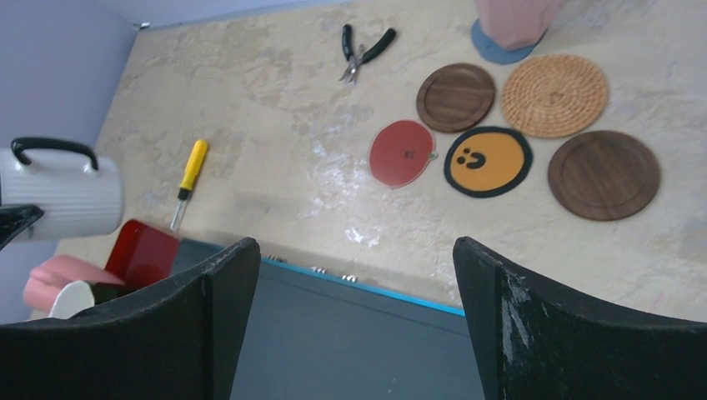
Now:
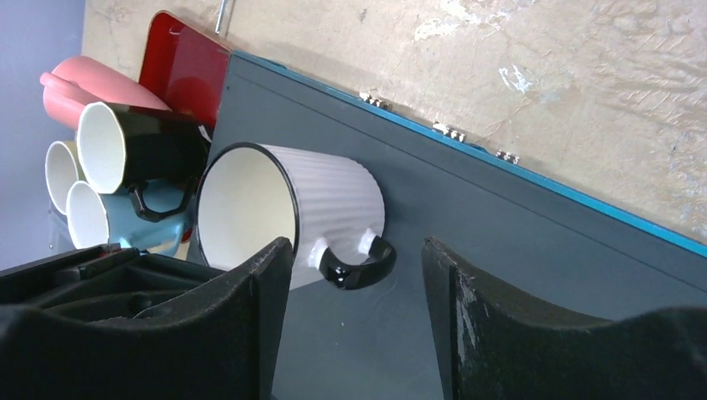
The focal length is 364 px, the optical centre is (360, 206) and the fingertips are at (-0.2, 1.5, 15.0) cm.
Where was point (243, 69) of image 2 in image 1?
[189, 250]
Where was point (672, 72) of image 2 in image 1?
[424, 222]
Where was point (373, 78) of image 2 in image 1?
[274, 245]
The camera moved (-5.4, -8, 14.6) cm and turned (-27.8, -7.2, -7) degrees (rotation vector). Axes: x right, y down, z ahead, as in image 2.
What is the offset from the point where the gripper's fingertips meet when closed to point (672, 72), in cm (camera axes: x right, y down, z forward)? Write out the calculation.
In image 1: (424, 222)
Lens distortion: small
Corrected for the turn = (424, 222) rotated by (27.8, 7.2, 7) degrees = (491, 44)
Disparity in x = 491 - 672 = -181 px
Pixels from centre = 491 - 360 = 131 px
Depth = (focal length × move right - pixels from centre × move ahead) / disparity = (364 × (-5.4) - 131 × 14.6) / (-181) = (-1965.6 - 1912.6) / (-181) = -3878.2 / (-181) = 21.4 cm
Right of the camera ≈ 18.7 cm
Down from the camera ≈ -8.0 cm
Offset = (right, down, depth) - fingertips = (18.7, -8.0, 21.4) - (-0.2, 1.5, 15.0) = (18.9, -9.5, 6.4) cm
Would the fingertips close on that exact spot? no
